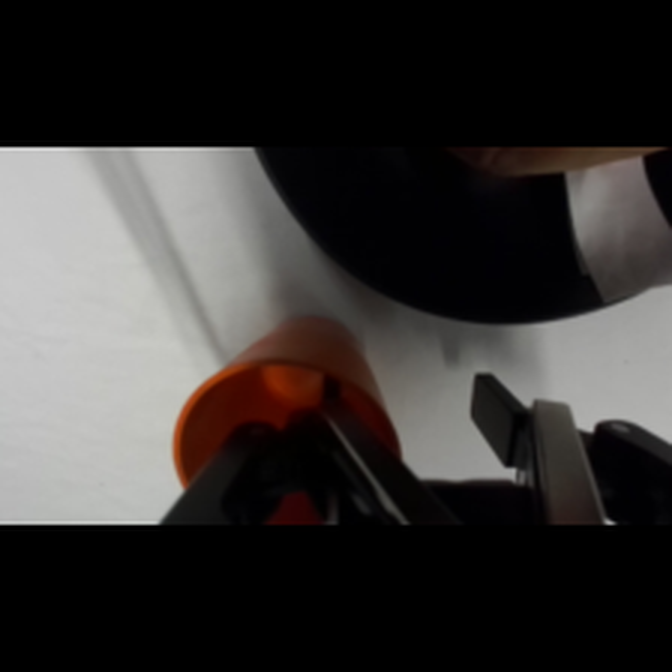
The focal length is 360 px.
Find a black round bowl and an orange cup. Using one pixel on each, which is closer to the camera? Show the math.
Black round bowl: pixel (430, 232), depth ≈ 15.1 cm
Orange cup: pixel (247, 394), depth ≈ 17.9 cm
Depths: 15.1 < 17.9
Closer: black round bowl
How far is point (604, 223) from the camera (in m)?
0.133
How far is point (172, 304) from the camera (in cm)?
19.1
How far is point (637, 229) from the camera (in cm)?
12.8
